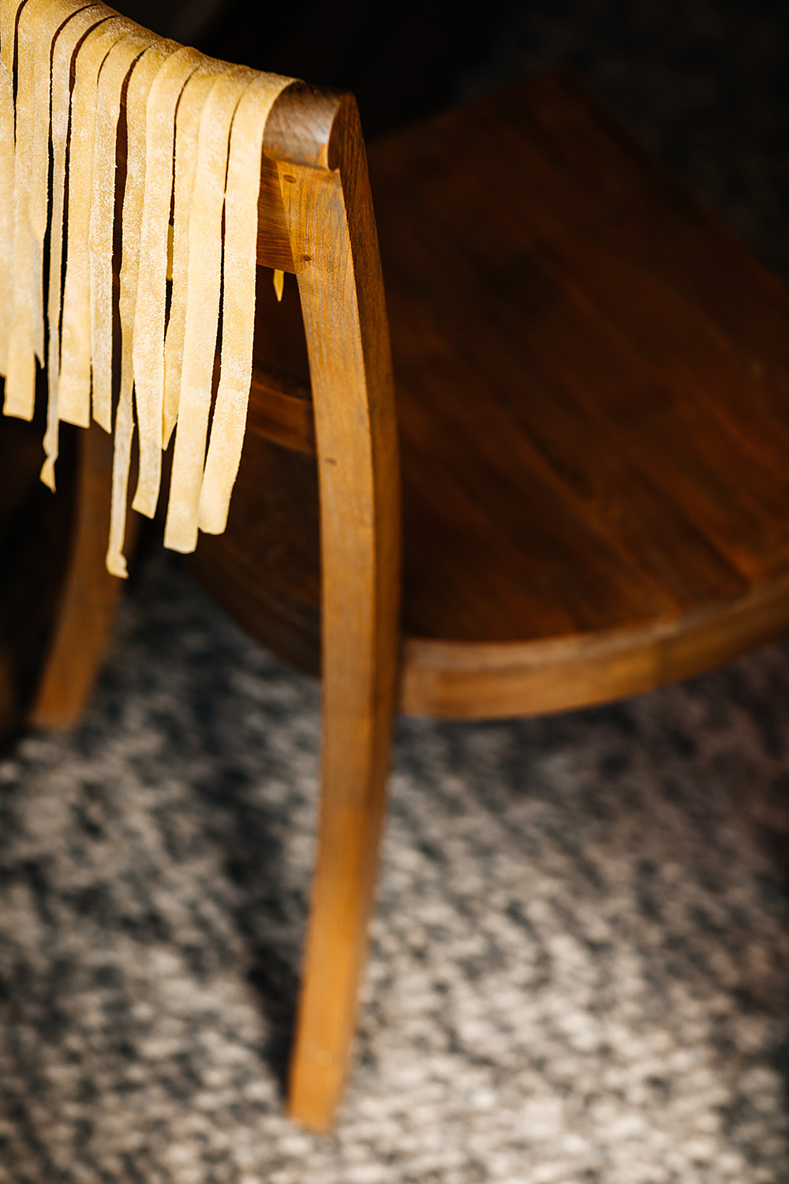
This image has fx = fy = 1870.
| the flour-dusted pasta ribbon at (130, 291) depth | 899 millimeters. |
